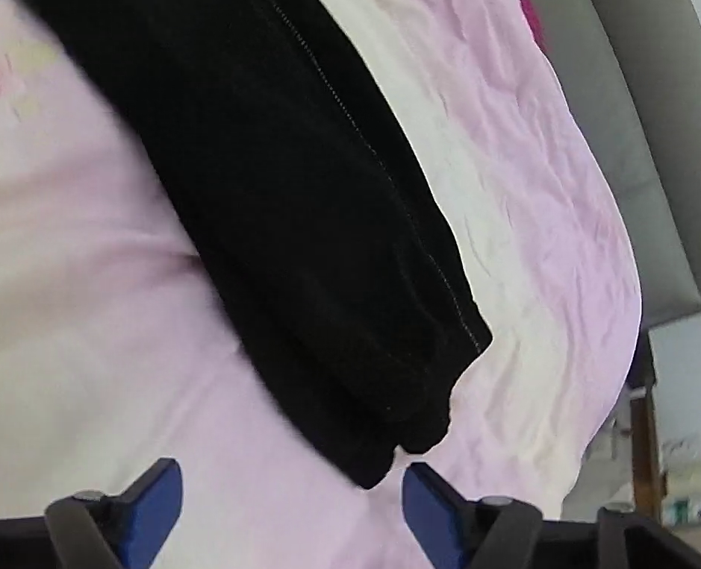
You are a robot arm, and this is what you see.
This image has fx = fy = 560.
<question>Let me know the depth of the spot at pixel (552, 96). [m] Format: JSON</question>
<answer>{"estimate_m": 0.723}</answer>
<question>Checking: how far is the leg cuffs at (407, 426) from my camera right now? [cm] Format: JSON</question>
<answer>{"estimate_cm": 32.4}</answer>
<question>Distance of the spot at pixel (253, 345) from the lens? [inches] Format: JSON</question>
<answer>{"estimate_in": 10.2}</answer>
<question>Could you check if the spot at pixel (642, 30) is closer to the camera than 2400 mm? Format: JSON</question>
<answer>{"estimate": true}</answer>
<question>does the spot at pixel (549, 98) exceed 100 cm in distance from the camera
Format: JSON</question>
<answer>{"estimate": false}</answer>
